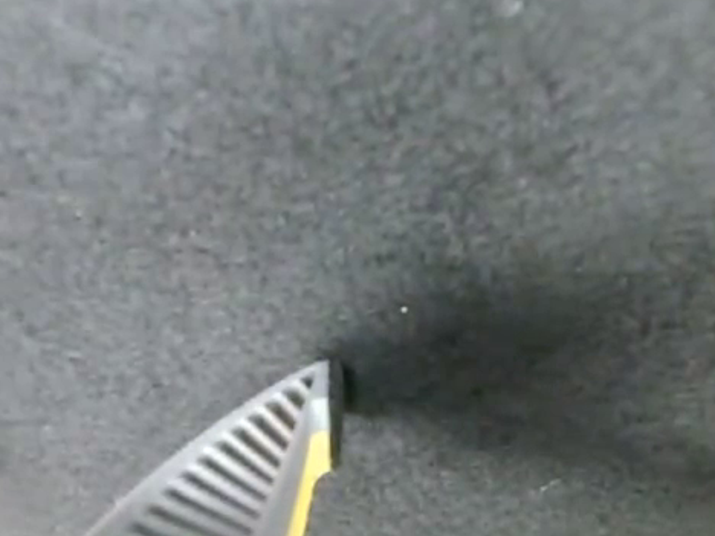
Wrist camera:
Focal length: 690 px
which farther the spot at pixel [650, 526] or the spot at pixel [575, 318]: the spot at pixel [650, 526]
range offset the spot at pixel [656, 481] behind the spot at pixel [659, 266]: 25 mm
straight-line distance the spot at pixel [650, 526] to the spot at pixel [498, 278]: 62 mm
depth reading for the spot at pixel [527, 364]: 105 mm
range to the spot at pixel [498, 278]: 96 mm
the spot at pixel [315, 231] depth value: 96 mm
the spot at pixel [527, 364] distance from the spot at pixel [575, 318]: 11 mm
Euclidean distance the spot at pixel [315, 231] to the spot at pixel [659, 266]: 46 mm
